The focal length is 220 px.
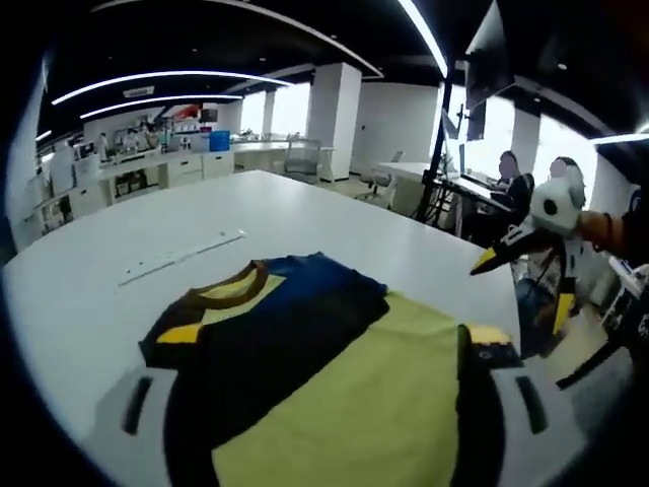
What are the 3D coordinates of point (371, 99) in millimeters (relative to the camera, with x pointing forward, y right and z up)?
(4243, 925, 3329)

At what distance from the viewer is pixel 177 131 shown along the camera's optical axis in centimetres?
374.3

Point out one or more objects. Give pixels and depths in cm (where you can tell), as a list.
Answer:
- long white strip (183, 259): 33.5 cm
- white table (91, 304)
- folded dark garment (266, 326): 24.4 cm
- yellow template (377, 406): 16.8 cm

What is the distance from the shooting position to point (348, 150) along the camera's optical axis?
437.1 centimetres

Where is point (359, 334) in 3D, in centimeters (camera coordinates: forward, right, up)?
(25.3, 3.4, -11.7)

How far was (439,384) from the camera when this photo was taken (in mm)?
188

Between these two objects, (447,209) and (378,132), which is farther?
(378,132)

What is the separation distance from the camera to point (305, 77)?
4.384m

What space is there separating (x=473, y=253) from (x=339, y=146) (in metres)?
4.112

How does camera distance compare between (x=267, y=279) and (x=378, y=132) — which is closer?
(x=267, y=279)

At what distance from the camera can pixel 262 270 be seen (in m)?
0.337

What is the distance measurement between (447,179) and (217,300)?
70.7 cm

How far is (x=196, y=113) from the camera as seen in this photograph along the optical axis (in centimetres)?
465.5

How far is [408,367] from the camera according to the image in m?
0.211

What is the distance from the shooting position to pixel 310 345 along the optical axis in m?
0.229

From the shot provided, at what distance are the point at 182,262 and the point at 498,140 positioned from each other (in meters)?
4.850

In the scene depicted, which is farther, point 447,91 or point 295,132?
point 295,132

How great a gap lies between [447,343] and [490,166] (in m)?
4.522
